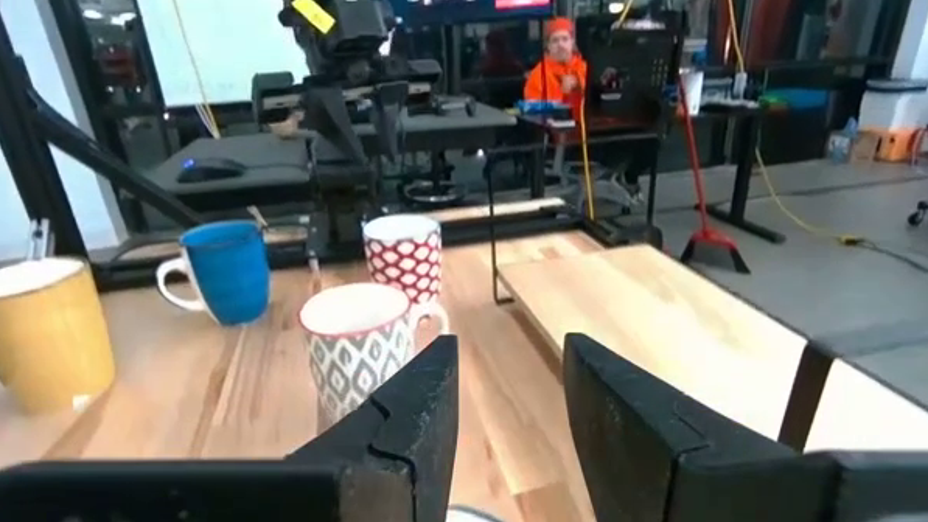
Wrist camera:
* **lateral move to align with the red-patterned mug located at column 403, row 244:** left: 7.5 centimetres
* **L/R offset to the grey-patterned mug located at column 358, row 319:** left: 9.2 centimetres
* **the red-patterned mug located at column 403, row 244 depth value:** 51.0 centimetres
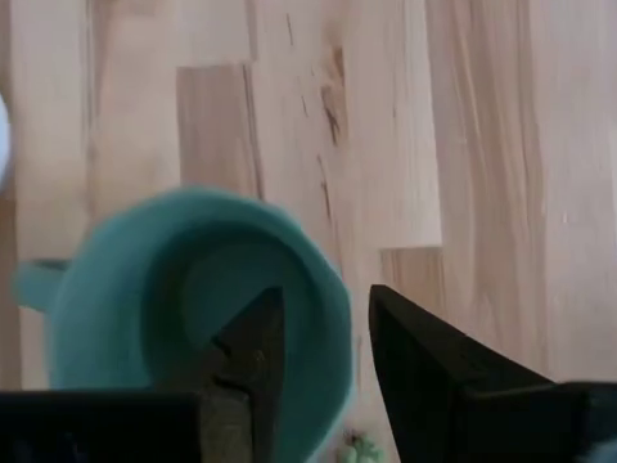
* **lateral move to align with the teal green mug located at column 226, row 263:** left: 3.9 centimetres
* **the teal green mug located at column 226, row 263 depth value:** 18.7 centimetres
